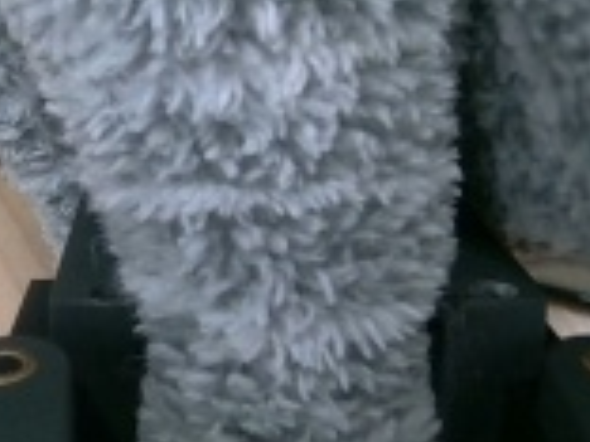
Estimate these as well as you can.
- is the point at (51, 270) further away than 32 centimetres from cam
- no
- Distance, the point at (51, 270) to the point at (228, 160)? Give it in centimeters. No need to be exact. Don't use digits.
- ten centimetres
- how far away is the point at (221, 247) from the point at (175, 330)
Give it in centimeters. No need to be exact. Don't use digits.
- one centimetre
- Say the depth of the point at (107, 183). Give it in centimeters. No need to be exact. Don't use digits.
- seven centimetres
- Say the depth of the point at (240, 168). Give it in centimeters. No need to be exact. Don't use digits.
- seven centimetres
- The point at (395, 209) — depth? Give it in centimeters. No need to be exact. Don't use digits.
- seven centimetres
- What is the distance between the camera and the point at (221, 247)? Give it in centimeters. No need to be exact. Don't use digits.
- seven centimetres
